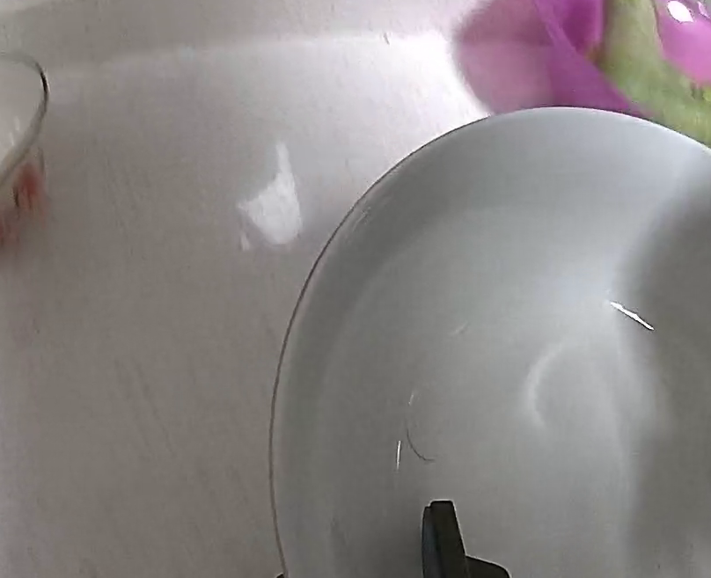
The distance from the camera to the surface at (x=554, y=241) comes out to 14.1 cm.
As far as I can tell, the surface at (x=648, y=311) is 14.4 cm from the camera.
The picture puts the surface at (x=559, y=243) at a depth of 14.1 cm.
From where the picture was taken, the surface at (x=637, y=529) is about 12.5 cm away.
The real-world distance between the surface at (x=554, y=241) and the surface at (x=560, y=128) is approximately 3.2 cm.
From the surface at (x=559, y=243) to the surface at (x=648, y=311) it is 3.5 cm.
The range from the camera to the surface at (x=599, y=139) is 12.7 cm.
